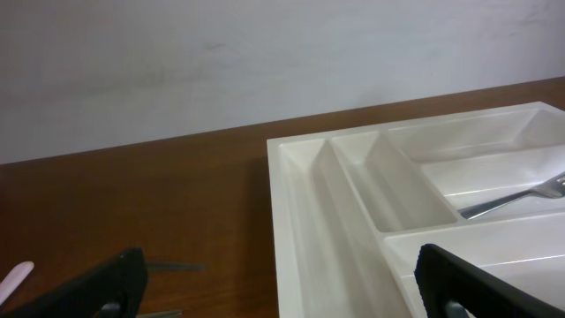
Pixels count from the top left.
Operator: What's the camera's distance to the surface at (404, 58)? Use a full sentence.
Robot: The range from the camera to the surface at (404, 58) is 586 millimeters.
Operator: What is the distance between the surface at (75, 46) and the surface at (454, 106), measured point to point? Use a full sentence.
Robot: As the crow flies, the surface at (75, 46) to the surface at (454, 106) is 727 millimeters.
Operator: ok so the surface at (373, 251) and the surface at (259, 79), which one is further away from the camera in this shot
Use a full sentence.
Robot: Ranking the surface at (373, 251) and the surface at (259, 79) by depth, the farther comes out as the surface at (259, 79).
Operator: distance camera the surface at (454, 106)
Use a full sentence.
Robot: The photo places the surface at (454, 106) at a depth of 573 millimeters.
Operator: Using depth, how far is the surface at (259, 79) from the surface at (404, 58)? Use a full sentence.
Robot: distance from the surface at (259, 79) to the surface at (404, 58) is roughly 300 millimeters
